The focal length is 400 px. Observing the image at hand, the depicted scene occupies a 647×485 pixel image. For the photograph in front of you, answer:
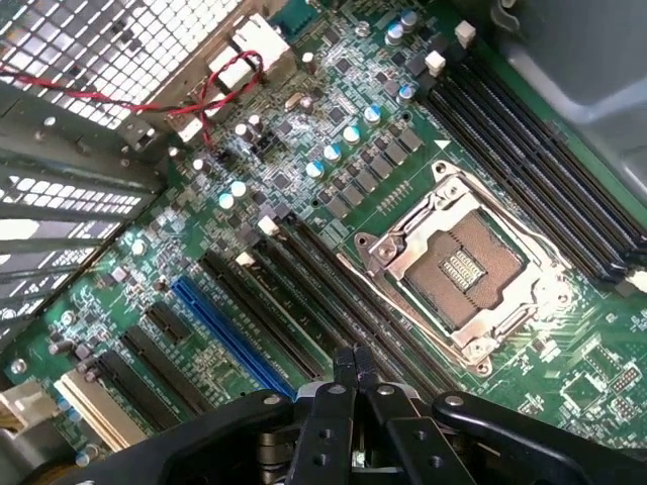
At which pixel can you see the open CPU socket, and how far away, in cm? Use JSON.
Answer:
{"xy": [465, 268], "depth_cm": 20.9}

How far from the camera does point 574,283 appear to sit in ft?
0.68

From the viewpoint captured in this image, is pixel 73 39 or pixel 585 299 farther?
pixel 585 299

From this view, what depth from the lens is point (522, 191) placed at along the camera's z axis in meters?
0.20

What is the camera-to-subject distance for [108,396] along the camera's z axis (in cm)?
22.1

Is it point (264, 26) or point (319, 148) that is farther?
point (319, 148)

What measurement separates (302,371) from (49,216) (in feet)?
0.45

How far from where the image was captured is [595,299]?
0.676 ft

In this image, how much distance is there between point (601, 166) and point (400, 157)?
105mm

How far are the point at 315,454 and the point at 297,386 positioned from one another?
0.15 meters

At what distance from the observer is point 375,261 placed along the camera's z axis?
211mm

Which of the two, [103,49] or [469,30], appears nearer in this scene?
[103,49]

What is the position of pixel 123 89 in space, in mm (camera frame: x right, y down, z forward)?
(-82, -65, 163)

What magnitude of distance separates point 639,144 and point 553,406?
13.7 cm

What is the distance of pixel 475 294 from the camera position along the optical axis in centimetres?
20.8

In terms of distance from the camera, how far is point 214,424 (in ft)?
0.29

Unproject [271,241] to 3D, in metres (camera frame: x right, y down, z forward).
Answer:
(-0.027, -0.003, 0.213)

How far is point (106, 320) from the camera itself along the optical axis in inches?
8.81
